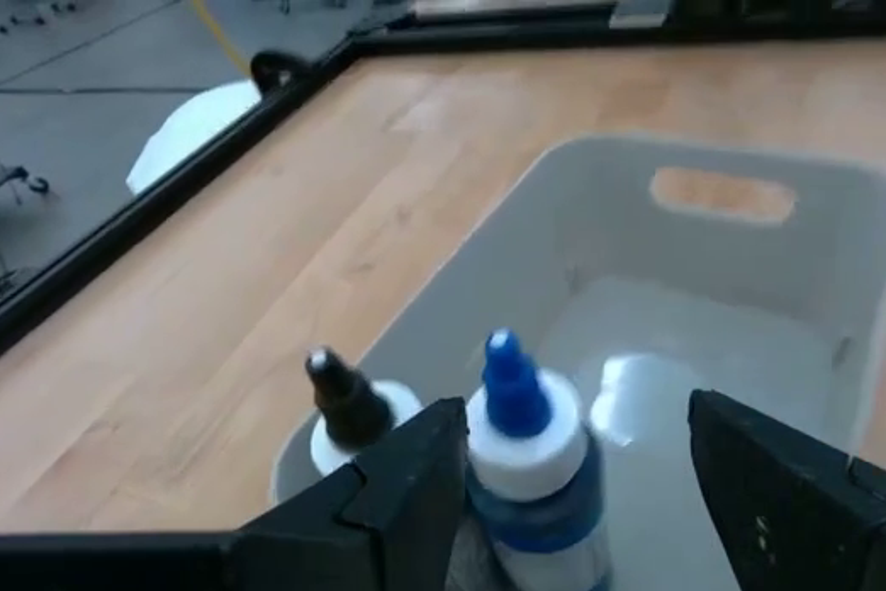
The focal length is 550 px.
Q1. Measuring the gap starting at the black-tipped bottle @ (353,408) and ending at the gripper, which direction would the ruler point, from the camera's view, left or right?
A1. Right.

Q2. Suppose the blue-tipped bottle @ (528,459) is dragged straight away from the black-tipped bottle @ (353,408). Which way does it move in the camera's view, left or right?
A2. Right.

